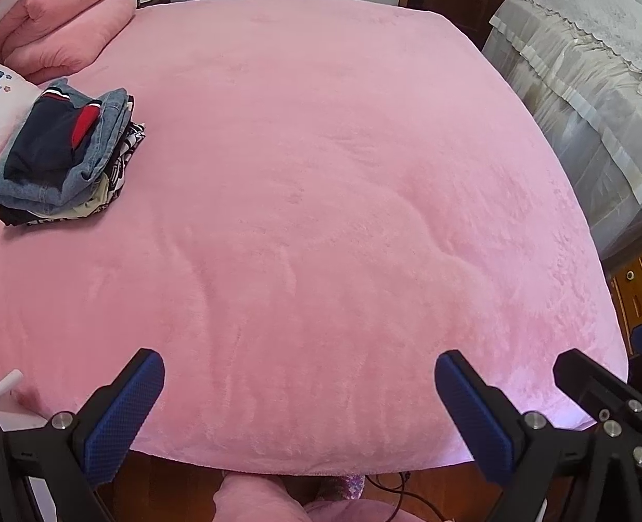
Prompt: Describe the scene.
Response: A large surface covered in plush pink fabric, like a bed, fills most of the view, with a pile of folded clothes at the upper left. Black gripper jaws with blue pads reach in from the lower left and lower right. Sheer white fabric hangs at the upper right, and part of a wooden floor shows at the bottom.

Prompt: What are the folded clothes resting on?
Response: The folded clothes are on the plush pink cover.

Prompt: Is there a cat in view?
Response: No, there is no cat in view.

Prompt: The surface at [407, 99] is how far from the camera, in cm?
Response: 79.5 cm

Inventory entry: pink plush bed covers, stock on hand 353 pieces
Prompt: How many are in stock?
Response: 353 pieces

